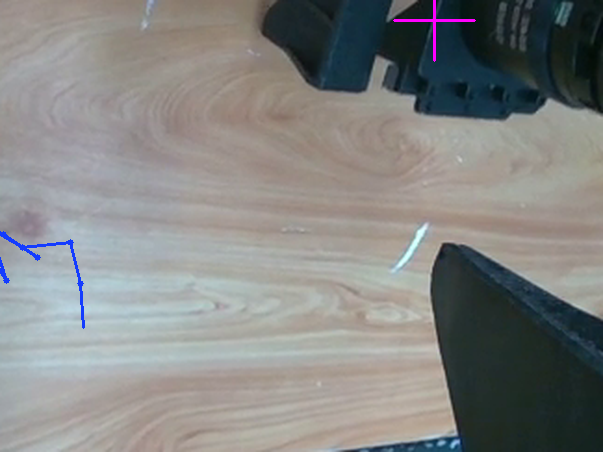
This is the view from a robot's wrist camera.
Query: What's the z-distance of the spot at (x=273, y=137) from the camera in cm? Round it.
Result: 38 centimetres
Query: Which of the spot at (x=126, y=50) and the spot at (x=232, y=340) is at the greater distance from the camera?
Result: the spot at (x=232, y=340)
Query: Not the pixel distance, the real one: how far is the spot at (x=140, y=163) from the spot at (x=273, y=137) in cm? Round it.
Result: 7 centimetres
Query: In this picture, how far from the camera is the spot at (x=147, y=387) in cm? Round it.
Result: 36 centimetres
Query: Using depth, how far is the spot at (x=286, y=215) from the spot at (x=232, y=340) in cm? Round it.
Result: 6 centimetres
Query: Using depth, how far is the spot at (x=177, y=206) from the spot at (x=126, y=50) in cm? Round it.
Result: 7 centimetres
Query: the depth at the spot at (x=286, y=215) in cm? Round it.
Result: 39 centimetres
